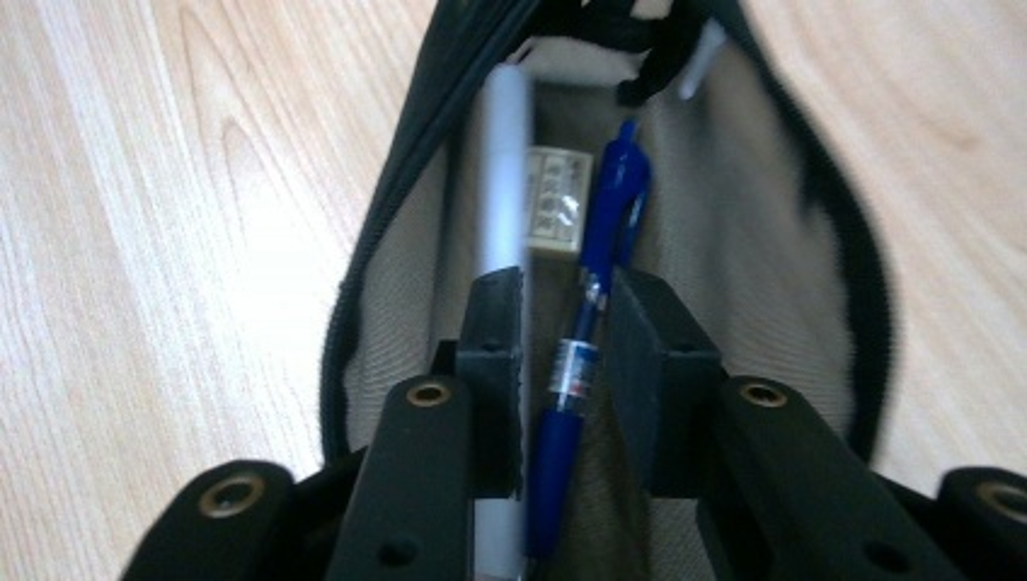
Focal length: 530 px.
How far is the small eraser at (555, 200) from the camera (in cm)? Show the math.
Physical size ≈ 3.3 cm
Edges: (551, 251), (561, 147)
Size in pixels = √((561 − 551)² + (251 − 147)²) = 104 px
Distance = focal length × physical size ÷ size in pixels = 530 × 3.3 ÷ 104 = 16.8 cm
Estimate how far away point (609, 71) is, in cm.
17.6
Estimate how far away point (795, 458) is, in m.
0.06
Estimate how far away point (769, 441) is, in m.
0.06
